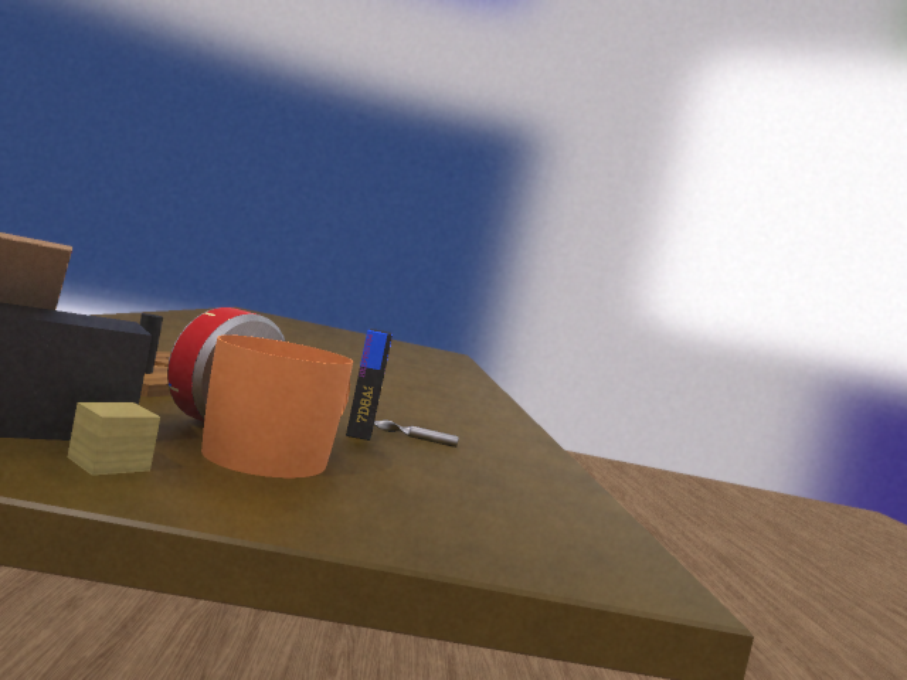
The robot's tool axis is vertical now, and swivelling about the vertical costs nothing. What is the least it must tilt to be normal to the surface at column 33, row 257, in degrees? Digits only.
45

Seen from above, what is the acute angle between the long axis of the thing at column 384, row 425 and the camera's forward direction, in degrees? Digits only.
85

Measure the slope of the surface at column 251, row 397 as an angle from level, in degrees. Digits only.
88

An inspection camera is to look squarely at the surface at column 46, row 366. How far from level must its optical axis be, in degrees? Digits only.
0

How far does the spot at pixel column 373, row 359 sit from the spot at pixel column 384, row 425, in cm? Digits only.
7.9

